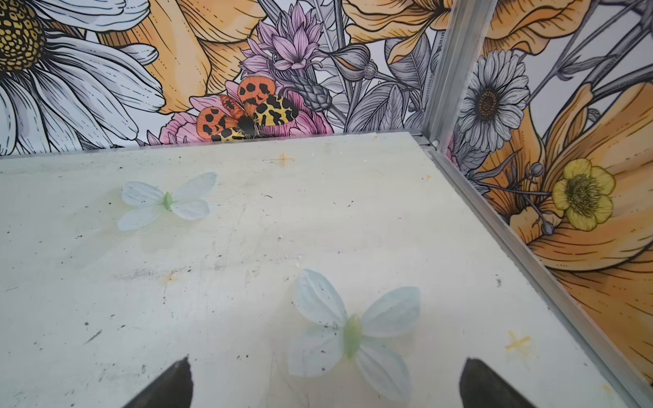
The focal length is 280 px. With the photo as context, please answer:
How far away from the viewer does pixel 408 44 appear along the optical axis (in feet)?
1.328

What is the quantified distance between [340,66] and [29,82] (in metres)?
0.393

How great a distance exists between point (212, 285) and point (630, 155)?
0.363m

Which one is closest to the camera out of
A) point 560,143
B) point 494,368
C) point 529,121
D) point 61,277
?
point 494,368

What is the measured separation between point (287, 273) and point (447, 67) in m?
0.373

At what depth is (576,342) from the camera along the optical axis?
7.95 inches

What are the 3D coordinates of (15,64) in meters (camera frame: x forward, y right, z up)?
(0.337, -0.370, 0.155)

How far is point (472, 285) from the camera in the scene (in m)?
0.236

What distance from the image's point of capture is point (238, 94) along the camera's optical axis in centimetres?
40.5

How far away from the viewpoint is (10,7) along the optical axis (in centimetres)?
30.7

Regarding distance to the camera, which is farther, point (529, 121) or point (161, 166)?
point (161, 166)

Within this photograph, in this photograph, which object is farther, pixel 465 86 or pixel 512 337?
pixel 465 86

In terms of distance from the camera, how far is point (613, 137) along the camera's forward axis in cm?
24.1

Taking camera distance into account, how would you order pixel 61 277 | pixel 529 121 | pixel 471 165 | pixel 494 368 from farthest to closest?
pixel 471 165
pixel 529 121
pixel 61 277
pixel 494 368

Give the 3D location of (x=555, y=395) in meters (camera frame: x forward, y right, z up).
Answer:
(0.176, 0.153, -0.120)

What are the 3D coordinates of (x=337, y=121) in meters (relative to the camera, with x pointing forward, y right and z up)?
(0.459, 0.017, 0.124)

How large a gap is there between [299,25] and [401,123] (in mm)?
217

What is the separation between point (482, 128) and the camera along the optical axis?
0.393 metres

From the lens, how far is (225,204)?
0.997 feet

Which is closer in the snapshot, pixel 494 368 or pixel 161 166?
pixel 494 368

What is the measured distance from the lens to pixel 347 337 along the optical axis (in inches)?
7.87

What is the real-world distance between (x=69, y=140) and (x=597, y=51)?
62.8cm

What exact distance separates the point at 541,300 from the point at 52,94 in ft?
1.926
